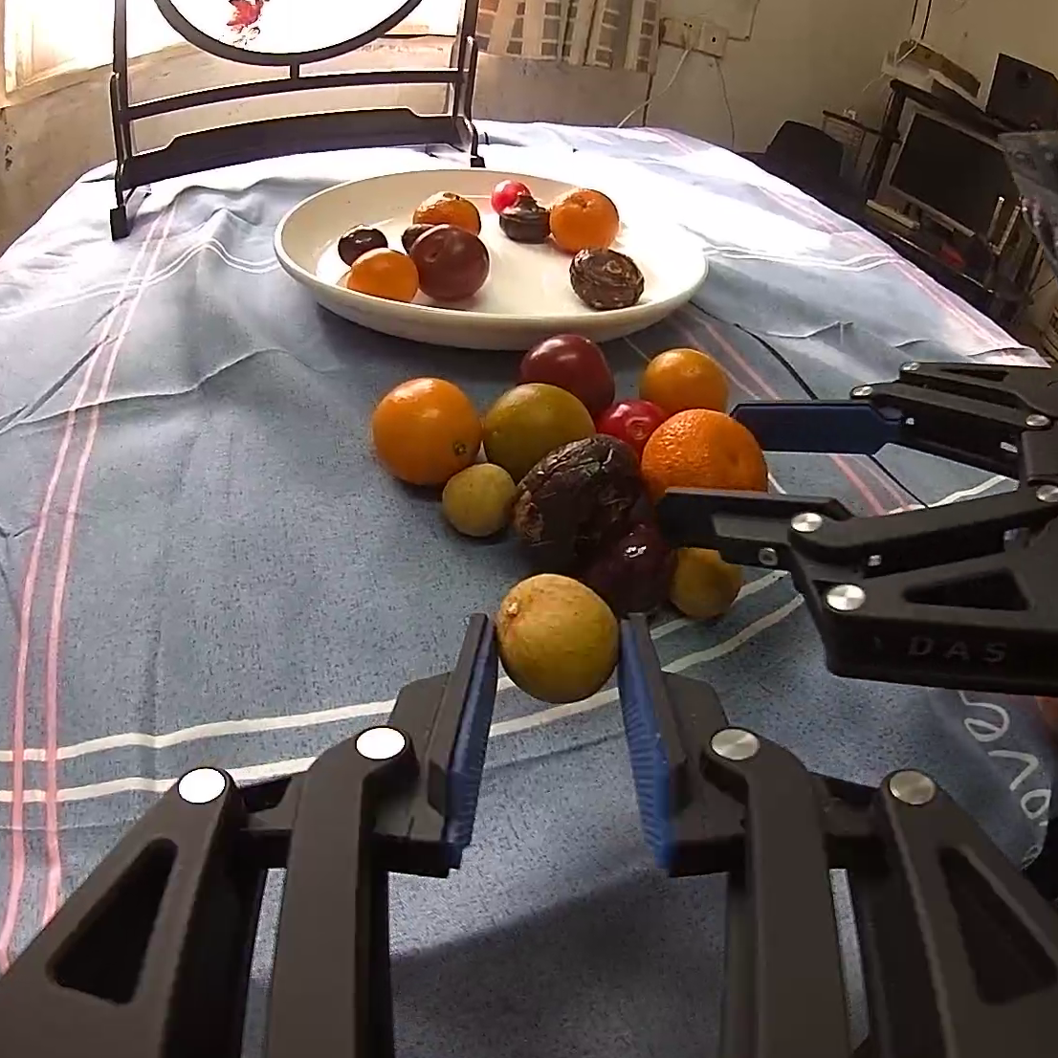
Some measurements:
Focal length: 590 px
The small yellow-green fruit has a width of 2.4 centimetres.
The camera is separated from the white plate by 24.2 centimetres.
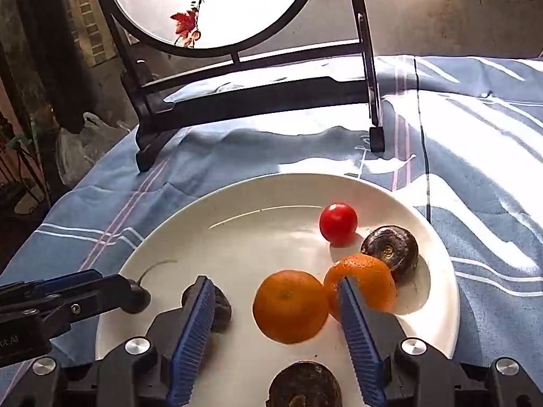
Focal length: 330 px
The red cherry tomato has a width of 3.0 centimetres.
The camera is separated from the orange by 15.9 centimetres.
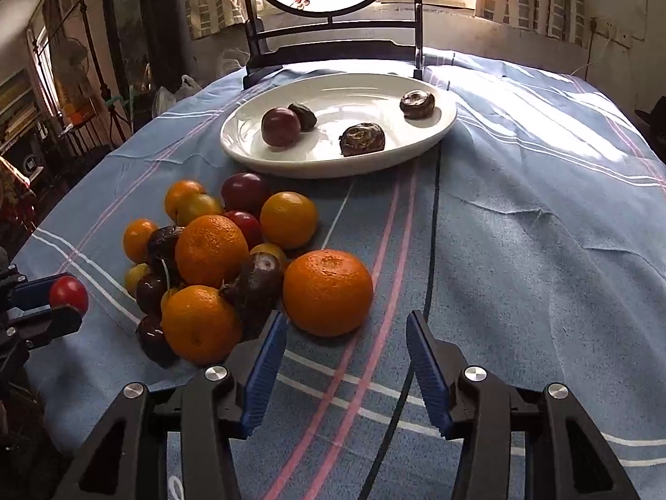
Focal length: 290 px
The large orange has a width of 4.3 centimetres.
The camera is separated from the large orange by 13.0 centimetres.
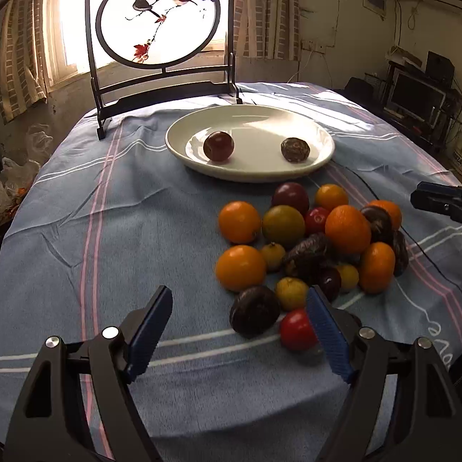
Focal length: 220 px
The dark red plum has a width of 4.2 centimetres.
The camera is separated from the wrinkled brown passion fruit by 28.0 centimetres.
